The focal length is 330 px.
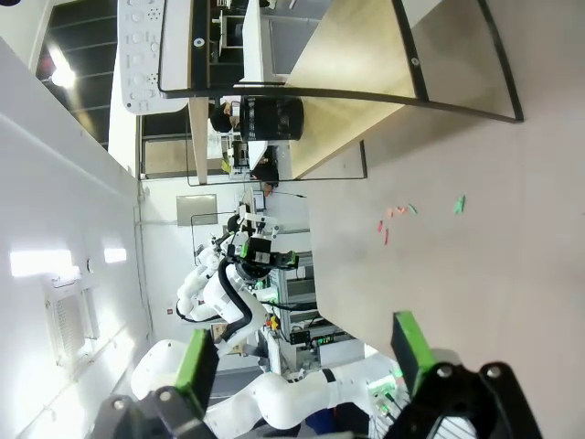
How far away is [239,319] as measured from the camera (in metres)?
0.77

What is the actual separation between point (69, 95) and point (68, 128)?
3.35 meters

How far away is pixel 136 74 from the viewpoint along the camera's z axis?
0.26 m

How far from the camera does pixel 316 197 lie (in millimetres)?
994

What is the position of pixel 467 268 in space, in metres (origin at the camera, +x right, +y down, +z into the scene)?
(0.242, 0.059, 0.412)

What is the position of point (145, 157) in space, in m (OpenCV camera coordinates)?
(-2.866, -1.321, 5.876)

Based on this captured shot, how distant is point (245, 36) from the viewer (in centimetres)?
221.6

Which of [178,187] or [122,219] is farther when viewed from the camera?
[178,187]

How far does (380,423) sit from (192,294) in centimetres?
167.5

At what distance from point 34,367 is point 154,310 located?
167.86 inches

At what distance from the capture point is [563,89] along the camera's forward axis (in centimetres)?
23.1

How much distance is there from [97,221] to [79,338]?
62.06 inches

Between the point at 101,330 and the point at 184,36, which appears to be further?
the point at 101,330

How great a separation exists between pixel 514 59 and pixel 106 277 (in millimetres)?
4456

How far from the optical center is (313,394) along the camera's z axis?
0.80m

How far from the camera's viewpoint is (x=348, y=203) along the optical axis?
2.561 ft

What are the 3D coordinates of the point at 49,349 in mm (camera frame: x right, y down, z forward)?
(-1977, 1006, 2021)

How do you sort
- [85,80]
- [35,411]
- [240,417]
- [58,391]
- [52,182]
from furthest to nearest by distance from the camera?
[85,80] > [52,182] > [58,391] > [35,411] > [240,417]

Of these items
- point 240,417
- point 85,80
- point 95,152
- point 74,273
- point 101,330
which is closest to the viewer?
point 240,417

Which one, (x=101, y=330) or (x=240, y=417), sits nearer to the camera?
(x=240, y=417)

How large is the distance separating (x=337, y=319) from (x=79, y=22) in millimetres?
7839

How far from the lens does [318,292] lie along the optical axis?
104.4 centimetres

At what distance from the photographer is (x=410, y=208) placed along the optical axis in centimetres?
53.6
